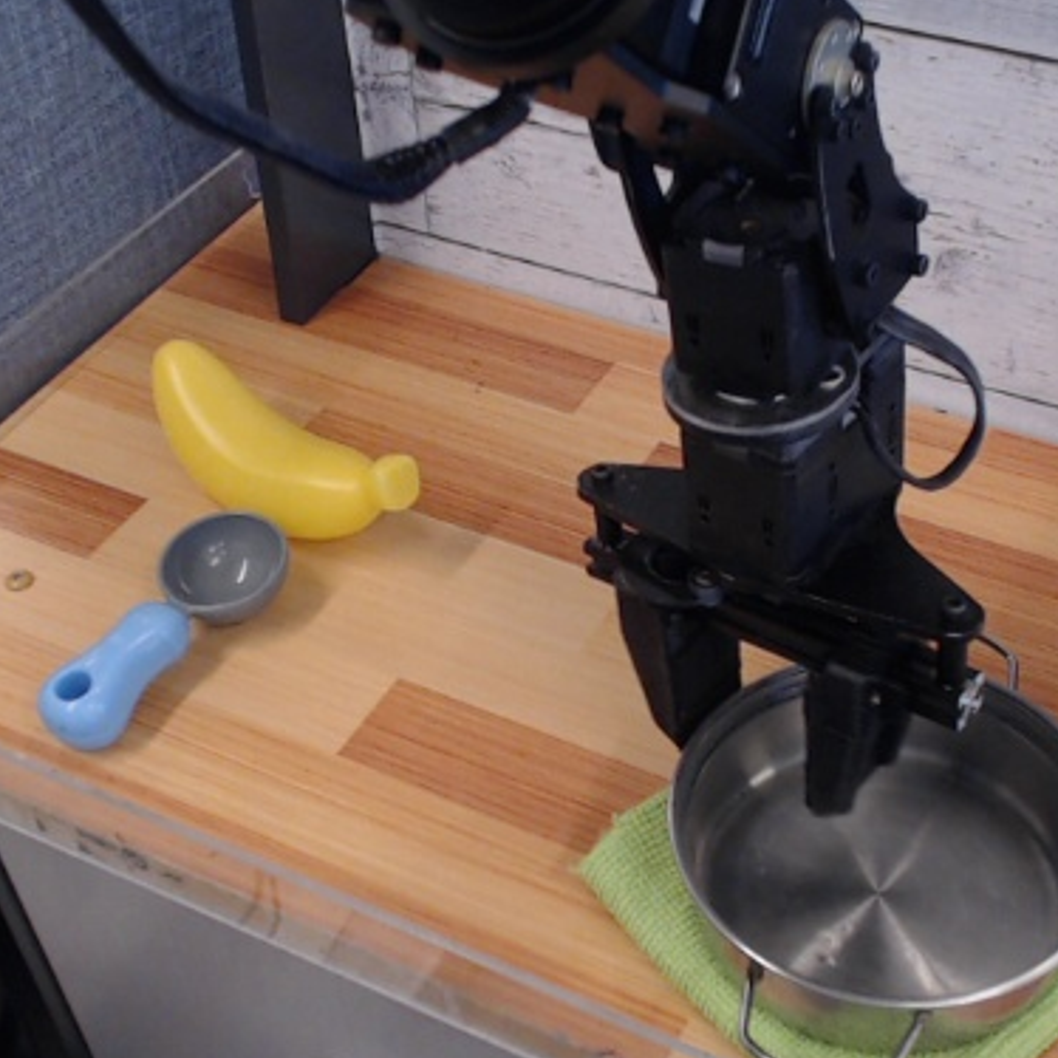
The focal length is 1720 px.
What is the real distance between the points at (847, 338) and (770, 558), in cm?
5.2
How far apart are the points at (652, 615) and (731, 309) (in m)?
0.090
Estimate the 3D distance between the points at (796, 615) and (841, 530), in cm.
2.3
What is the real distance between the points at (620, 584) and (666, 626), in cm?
1.4
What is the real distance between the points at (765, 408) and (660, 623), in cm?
7.5
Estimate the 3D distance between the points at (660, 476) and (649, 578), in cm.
2.4
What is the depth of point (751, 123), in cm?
27.7
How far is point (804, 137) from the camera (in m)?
0.294
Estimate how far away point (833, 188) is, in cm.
30.2
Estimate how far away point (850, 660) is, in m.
0.366
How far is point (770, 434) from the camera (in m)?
0.334
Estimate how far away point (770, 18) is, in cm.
27.2
